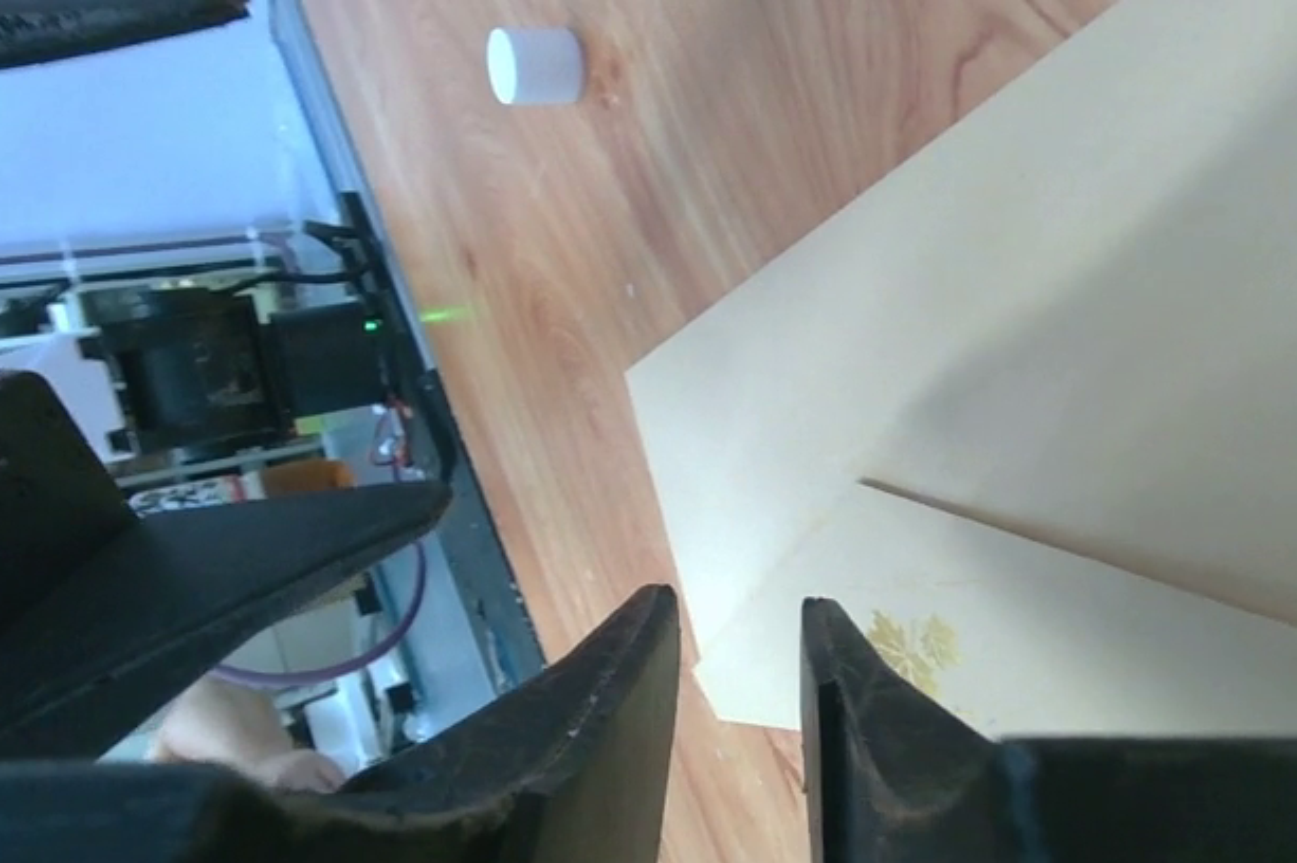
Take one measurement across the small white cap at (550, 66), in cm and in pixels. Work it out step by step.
Real size ≈ 2.6 cm
Opposite edges: (489, 66), (585, 66)
Size in pixels = 585 − 489 = 96 px
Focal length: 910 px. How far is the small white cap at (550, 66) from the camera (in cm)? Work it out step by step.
Distance from the camera = focal length × real size ÷ size in pixels = 910 × 2.6 ÷ 96 = 24.6 cm
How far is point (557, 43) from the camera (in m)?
0.253
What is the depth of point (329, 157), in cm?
60.9
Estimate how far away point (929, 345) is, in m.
0.165
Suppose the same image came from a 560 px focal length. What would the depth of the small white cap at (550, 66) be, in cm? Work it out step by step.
Distance from the camera = focal length × real size ÷ size in pixels = 560 × 2.6 ÷ 96 = 15.2 cm
